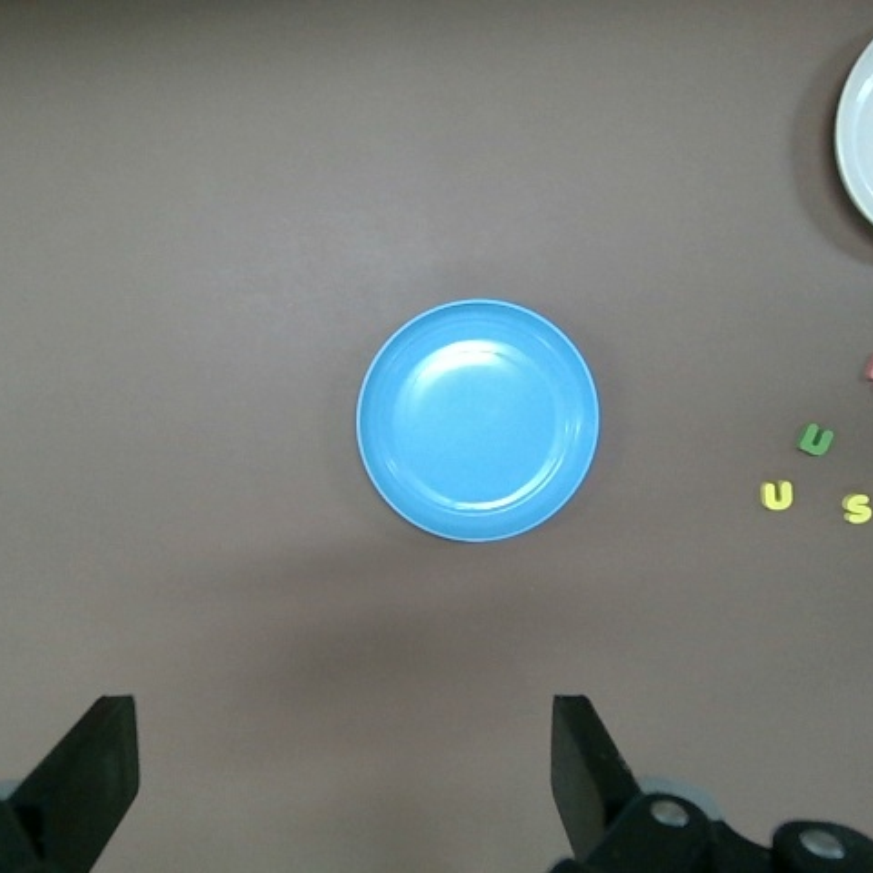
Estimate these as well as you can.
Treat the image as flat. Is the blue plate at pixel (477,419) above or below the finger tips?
above

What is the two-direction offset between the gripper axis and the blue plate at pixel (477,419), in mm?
right by 82 mm; up by 46 mm

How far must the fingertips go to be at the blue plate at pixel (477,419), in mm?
443 mm

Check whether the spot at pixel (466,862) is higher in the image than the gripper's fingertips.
no

